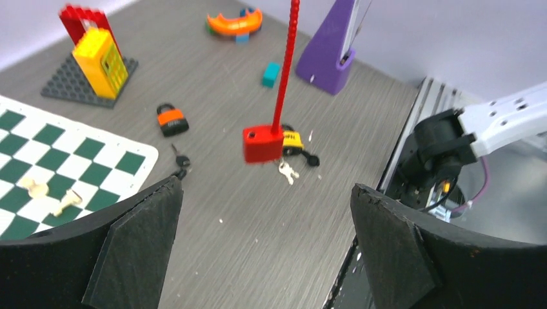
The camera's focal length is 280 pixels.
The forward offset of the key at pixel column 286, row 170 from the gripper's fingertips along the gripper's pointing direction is 21.5 cm.
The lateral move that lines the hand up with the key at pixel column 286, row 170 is 2.6 cm to the right.
